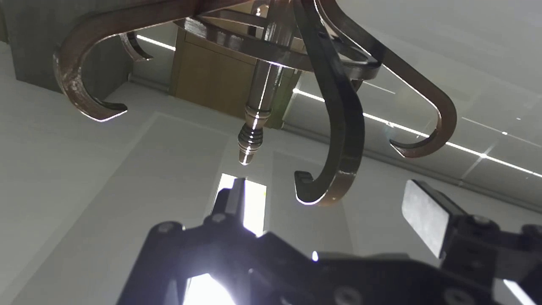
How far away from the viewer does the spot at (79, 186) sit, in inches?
Maybe 61.1 inches.
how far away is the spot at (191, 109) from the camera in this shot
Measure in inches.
100.8 inches from the camera.
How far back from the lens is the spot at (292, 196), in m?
The depth is 1.354 meters.
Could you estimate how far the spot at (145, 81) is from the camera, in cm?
262.1 centimeters from the camera.
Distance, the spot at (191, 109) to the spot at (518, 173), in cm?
I get 332.8 centimeters.
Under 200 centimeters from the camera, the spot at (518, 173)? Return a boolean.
false
